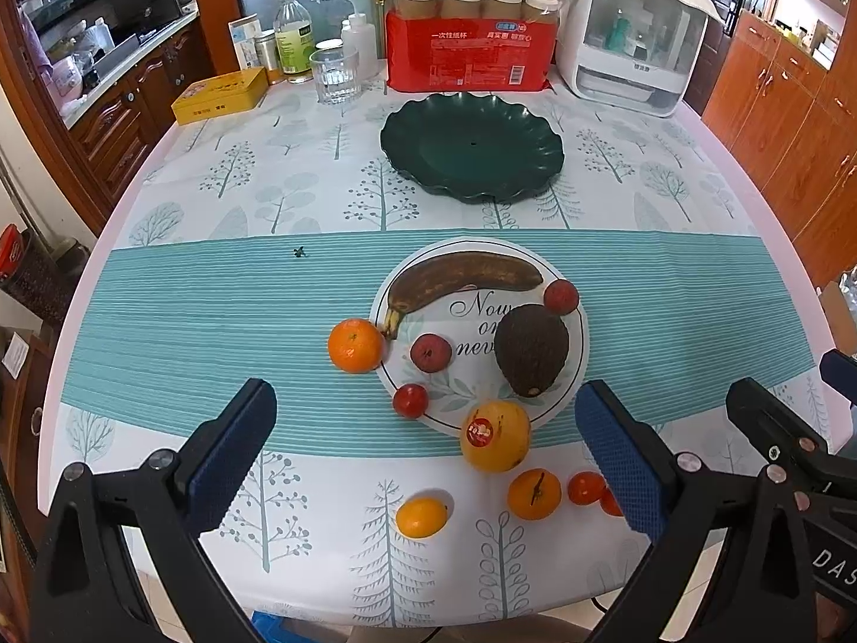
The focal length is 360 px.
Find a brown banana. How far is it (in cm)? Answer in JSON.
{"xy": [459, 278], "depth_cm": 32.0}
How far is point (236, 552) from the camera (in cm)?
20.5
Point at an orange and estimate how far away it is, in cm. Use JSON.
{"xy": [356, 346], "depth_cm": 27.7}
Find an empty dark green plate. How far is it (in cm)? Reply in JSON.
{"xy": [471, 155], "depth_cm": 45.1}
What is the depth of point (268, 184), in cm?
43.5
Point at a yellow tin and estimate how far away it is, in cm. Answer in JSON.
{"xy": [220, 96], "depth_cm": 52.8}
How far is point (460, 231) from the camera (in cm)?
38.6
